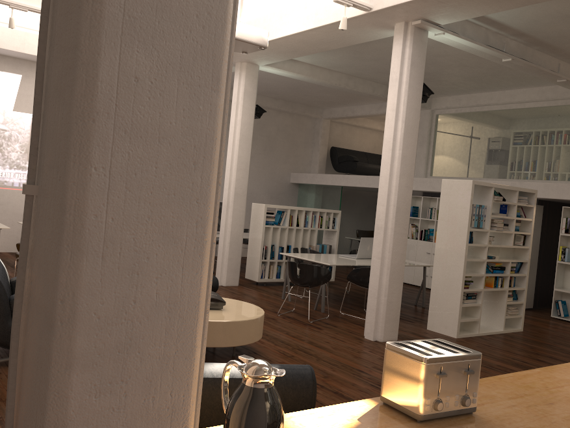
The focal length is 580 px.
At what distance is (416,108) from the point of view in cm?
911

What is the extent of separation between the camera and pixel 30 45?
13863mm

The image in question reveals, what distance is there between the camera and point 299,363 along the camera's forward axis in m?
7.46

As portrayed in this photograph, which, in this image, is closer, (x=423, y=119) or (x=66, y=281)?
(x=66, y=281)

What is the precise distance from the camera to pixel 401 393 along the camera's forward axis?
2.67m

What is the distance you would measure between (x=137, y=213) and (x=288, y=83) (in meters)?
15.3

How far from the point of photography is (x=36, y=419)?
4.77 feet

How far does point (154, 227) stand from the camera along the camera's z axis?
1.48m

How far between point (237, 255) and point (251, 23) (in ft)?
16.4

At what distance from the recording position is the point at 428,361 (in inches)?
101

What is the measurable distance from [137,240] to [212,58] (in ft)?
1.71

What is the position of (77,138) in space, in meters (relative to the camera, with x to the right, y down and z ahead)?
(-0.50, -0.18, 1.37)

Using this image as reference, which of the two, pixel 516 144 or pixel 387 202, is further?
pixel 516 144

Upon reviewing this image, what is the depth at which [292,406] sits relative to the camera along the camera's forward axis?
3285 mm

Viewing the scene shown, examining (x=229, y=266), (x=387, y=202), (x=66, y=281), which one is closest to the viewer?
(x=66, y=281)

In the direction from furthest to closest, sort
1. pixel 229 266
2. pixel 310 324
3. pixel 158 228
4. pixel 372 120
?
pixel 372 120 > pixel 229 266 > pixel 310 324 > pixel 158 228

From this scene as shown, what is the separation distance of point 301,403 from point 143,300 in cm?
207

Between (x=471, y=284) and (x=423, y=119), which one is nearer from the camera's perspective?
(x=471, y=284)

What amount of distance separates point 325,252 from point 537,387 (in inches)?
437

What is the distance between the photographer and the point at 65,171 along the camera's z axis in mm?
1384

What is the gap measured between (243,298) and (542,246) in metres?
7.49

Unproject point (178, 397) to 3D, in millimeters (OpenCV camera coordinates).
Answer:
(-289, 495, 1559)

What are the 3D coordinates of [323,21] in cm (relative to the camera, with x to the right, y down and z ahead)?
(63, -316, 945)
